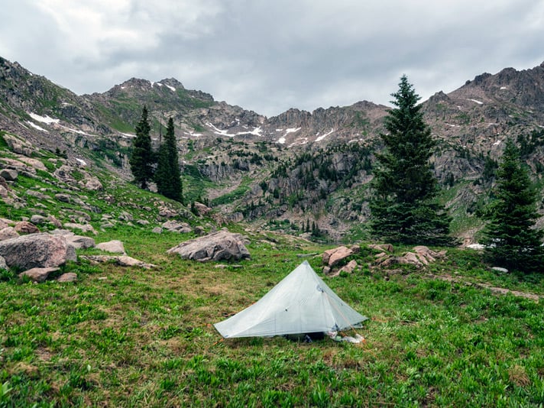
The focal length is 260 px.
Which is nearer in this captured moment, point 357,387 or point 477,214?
point 357,387

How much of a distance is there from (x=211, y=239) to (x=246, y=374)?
18.4 metres

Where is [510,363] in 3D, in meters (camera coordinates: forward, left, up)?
(6.94, -6.24, -4.19)

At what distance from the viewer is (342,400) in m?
5.50

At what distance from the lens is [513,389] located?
19.8 ft

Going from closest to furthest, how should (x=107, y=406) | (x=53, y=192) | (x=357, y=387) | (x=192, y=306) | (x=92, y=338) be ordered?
(x=107, y=406) < (x=357, y=387) < (x=92, y=338) < (x=192, y=306) < (x=53, y=192)

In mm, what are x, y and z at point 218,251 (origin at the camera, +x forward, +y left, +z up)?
(22406, 4701, -4214)

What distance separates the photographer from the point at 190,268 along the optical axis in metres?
19.0

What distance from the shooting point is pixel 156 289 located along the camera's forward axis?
43.3ft

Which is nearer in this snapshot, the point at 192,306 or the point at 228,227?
the point at 192,306

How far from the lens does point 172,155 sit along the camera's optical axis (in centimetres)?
5819

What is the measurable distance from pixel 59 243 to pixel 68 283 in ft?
9.70

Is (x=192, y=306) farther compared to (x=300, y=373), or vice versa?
(x=192, y=306)

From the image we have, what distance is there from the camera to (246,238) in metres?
38.0

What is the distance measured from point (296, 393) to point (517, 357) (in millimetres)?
6653

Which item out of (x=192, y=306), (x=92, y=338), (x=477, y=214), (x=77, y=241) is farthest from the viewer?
(x=477, y=214)

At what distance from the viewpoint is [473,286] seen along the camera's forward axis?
47.6 ft

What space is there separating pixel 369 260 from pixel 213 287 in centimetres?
1246

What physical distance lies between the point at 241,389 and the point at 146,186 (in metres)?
57.5

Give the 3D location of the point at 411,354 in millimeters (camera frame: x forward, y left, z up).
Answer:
(7616, -4053, -4386)

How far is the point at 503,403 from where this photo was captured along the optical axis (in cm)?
534

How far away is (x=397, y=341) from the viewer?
880 cm

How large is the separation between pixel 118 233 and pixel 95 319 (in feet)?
67.7
